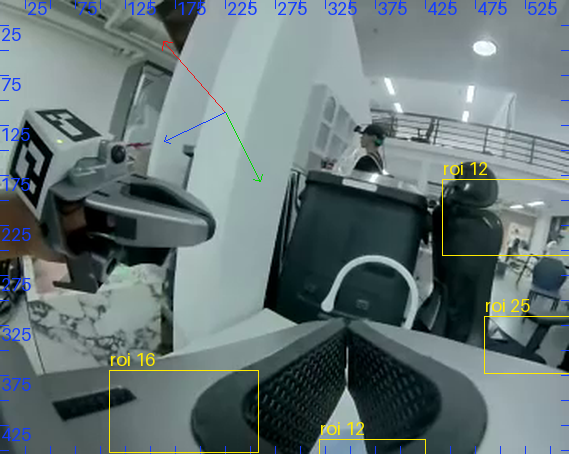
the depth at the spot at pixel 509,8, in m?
1.83 m
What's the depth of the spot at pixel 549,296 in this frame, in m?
1.72 m
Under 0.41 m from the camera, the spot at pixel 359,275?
No
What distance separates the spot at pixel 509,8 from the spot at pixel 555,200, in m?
4.47 m
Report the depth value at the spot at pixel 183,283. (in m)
0.79 m
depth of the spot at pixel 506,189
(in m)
3.97 m
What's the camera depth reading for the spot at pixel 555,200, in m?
3.35 m
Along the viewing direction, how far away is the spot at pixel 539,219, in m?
3.65 m
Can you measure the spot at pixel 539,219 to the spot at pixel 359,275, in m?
6.22 m
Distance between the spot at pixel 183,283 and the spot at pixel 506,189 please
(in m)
6.28 m
